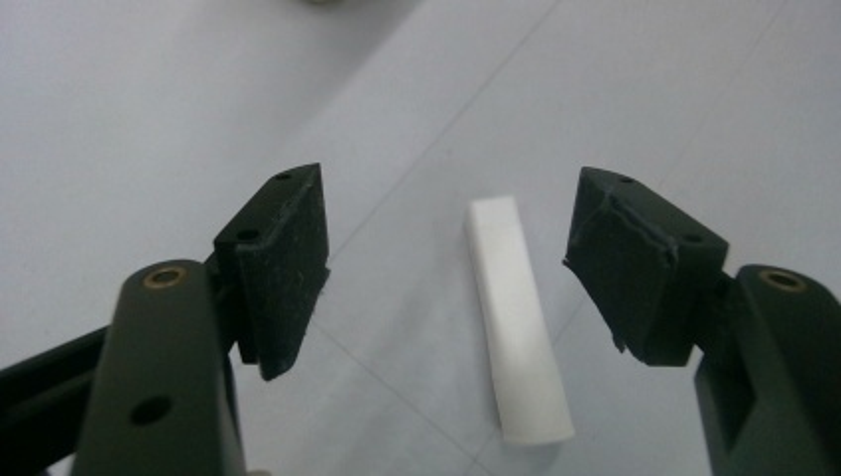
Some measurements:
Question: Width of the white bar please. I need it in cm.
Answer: roughly 2.0 centimetres

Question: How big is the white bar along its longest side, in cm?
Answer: roughly 8.8 centimetres

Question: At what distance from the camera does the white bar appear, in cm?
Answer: roughly 14.5 centimetres

